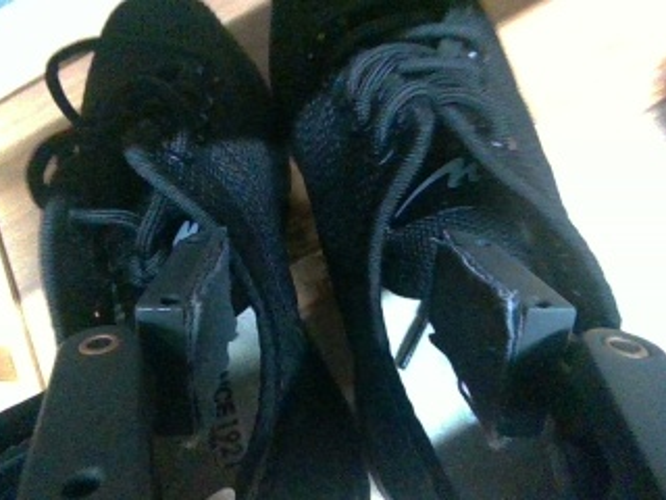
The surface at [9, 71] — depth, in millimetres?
262 mm
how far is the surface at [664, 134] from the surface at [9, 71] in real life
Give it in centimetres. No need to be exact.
36 cm
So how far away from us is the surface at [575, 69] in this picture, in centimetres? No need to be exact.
24 cm
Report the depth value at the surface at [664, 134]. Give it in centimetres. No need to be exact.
22 cm
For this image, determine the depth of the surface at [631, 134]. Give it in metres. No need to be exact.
0.23 m
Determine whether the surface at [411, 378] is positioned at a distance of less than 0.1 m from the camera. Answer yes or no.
no
